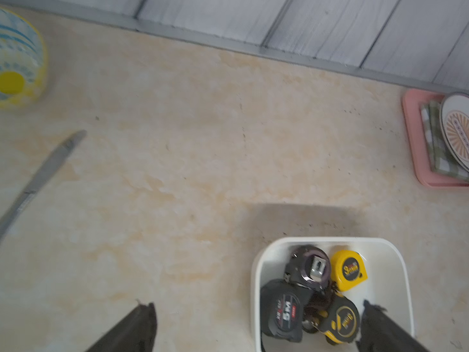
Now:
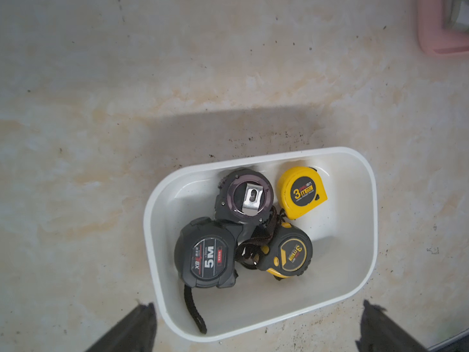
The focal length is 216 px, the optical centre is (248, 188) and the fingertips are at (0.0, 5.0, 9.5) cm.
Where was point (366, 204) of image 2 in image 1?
[400, 285]
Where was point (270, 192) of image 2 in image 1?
[329, 266]
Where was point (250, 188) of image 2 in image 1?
[317, 259]
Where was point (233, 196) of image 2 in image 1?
[304, 265]
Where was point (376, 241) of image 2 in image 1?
[412, 319]
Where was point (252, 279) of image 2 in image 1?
[309, 343]
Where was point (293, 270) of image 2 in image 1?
[346, 337]
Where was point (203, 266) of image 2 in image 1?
[282, 317]
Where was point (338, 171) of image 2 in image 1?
[374, 257]
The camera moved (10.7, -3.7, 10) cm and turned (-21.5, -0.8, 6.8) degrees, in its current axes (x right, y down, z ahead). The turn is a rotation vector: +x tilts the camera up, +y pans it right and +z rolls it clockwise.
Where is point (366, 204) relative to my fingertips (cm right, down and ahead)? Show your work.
Same point in image 1: (400, 285)
Lens distortion: small
Without the rotation = (400, 285) rotated by (21.5, 0.8, -6.8) degrees = (398, 182)
Parallax in x = 398 - 366 = 32 px
Pixels from centre = 398 - 248 = 150 px
Depth = (focal length × move right - pixels from centre × move ahead) / parallax = (216 × 10.7 - 150 × 10) / 32 = (2311.2 - 1500) / 32 = 811.2 / 32 = 25.4 cm
Right of the camera ≈ 13.8 cm
Down from the camera ≈ 1.7 cm
Offset = (right, down, depth) - fingertips = (13.8, 1.7, 25.4) - (0.0, 5.0, 9.5) = (13.8, -3.3, 15.9) cm
Between the fingers? no
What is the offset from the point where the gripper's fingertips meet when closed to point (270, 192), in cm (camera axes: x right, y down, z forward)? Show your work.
Same point in image 1: (329, 266)
Lens distortion: small
Without the rotation = (329, 266) rotated by (21.5, 0.8, -6.8) degrees = (332, 172)
Parallax in x = 332 - 270 = 62 px
Pixels from centre = 332 - 248 = 84 px
Depth = (focal length × move right - pixels from centre × move ahead) / parallax = (216 × 10.7 - 84 × 10) / 62 = (2311.2 - 840) / 62 = 1471.2 / 62 = 23.7 cm
Right of the camera = (x - centre x) × depth / focal length = (270 - 248) × 23.7 / 216 = 2.4 cm
Down from the camera = (y - centre y) × depth / focal length = (192 - 188) × 23.7 / 216 = 0.4 cm
Offset = (right, down, depth) - fingertips = (2.4, 0.4, 23.7) - (0.0, 5.0, 9.5) = (2.4, -4.6, 14.2) cm
Between the fingers? no
